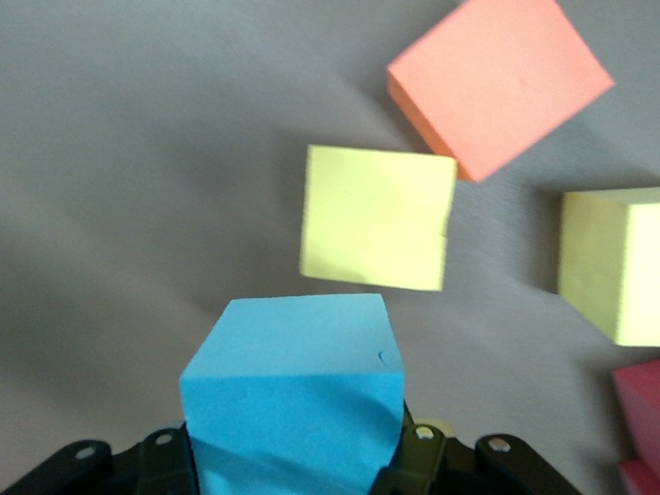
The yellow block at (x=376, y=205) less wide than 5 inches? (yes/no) Yes
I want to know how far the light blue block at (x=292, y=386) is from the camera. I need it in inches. 4.0 inches
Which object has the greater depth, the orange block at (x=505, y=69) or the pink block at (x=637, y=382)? The pink block
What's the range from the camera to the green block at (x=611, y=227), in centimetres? 17.2 centimetres
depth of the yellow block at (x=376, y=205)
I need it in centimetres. 17.1 centimetres
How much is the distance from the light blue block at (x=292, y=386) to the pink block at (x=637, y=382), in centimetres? 21.2 centimetres
